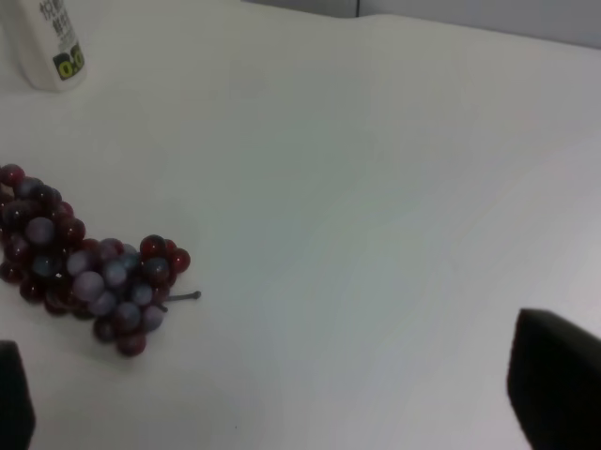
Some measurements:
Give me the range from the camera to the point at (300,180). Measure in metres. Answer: About 0.489 metres.
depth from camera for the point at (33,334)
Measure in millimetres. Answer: About 397 millimetres.
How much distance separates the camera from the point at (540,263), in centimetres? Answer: About 44.4 centimetres.
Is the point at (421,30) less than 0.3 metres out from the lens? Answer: No.
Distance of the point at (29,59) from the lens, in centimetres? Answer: About 52.0 centimetres.
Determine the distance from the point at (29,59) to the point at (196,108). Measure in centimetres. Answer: About 15.2 centimetres.
